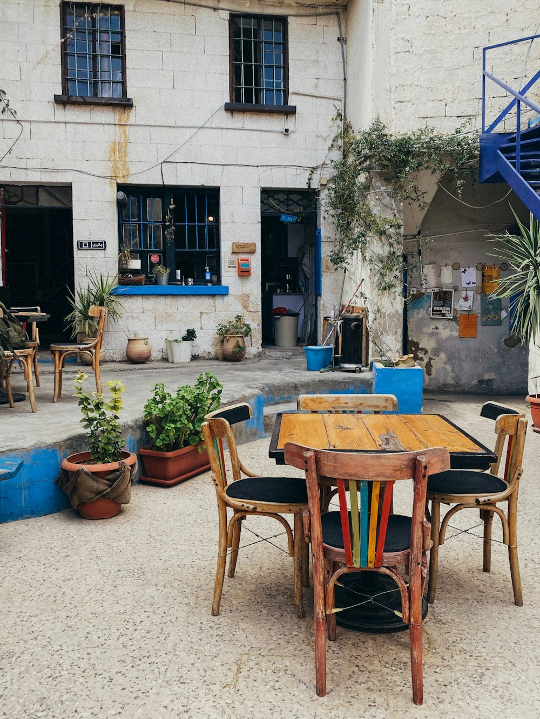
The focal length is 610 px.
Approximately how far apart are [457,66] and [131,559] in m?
6.89

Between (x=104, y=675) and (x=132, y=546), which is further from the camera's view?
(x=132, y=546)

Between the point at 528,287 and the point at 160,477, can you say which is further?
the point at 528,287

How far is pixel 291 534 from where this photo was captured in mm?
2762

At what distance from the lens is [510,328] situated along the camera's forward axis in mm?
9102

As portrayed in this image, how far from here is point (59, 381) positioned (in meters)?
5.49

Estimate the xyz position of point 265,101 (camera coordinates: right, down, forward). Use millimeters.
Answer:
(-67, -3787, 9016)

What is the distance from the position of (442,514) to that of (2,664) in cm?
274

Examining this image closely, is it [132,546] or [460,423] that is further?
[460,423]

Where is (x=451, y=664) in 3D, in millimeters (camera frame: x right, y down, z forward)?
(664, 1119, 2254)

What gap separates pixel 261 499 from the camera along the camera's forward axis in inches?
103

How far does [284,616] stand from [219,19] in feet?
28.0

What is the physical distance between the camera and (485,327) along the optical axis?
9.09 meters

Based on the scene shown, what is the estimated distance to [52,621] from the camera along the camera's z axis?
2559mm

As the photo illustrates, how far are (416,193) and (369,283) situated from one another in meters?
1.27

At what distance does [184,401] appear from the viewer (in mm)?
4652

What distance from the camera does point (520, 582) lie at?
2762 mm

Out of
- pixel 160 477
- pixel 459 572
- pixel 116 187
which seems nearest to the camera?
pixel 459 572

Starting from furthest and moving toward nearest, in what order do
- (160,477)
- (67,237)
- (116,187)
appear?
(67,237)
(116,187)
(160,477)

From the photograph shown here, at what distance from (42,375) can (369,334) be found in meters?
4.03

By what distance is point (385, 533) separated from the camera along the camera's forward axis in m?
2.16

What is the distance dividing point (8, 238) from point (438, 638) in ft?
36.4

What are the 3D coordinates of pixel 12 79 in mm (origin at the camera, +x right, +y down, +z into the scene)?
(-3439, -3738, 8195)
